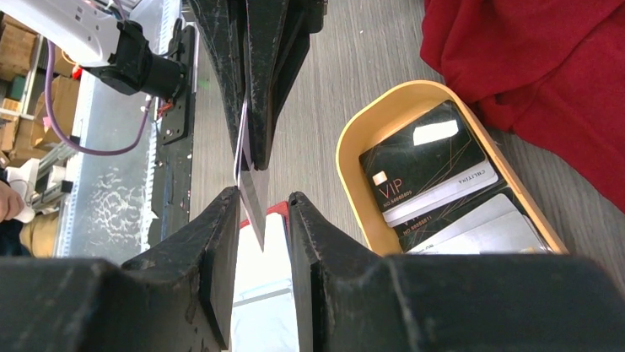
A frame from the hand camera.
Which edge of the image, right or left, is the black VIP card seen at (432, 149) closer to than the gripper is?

right

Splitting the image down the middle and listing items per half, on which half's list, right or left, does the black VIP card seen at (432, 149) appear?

right

